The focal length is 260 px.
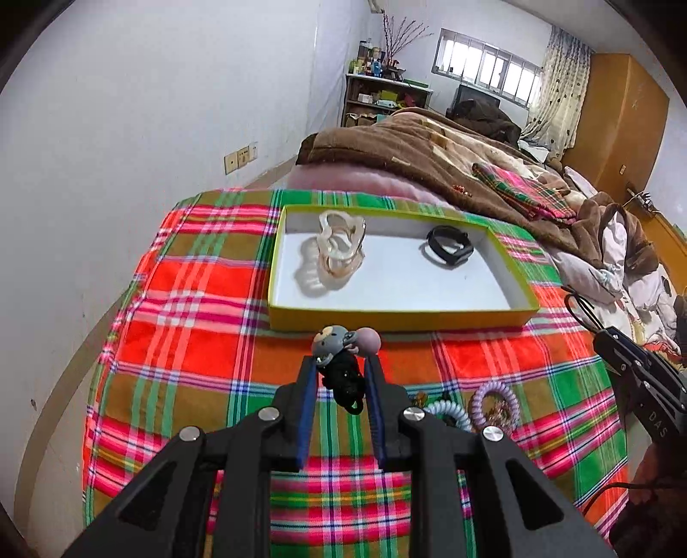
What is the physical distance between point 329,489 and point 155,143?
98.7 centimetres

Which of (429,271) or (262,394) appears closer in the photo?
(262,394)

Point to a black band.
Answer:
(449, 251)

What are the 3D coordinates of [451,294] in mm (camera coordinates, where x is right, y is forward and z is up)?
(121, 268, 1)

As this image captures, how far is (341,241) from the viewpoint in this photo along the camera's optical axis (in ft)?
0.839

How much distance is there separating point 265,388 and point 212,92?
109.2 cm

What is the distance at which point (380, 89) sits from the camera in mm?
1797

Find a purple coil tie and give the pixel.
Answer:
(494, 401)

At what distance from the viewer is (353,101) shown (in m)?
1.847

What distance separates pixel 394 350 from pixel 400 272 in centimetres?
9.7

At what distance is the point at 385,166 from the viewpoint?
18.80 inches

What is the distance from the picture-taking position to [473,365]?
21.2 cm

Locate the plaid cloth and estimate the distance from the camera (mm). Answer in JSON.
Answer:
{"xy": [193, 344], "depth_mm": 190}

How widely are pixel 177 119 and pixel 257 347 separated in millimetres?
930

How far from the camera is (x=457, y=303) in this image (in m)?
0.260

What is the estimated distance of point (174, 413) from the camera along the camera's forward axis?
152mm

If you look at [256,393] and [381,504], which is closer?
[381,504]

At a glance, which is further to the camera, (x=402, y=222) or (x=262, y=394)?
(x=402, y=222)

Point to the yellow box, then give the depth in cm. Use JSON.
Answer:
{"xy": [399, 320], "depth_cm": 21.1}

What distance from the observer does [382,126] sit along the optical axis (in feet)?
2.222

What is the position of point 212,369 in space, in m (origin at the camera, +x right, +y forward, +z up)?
(-0.097, 0.180, -0.057)
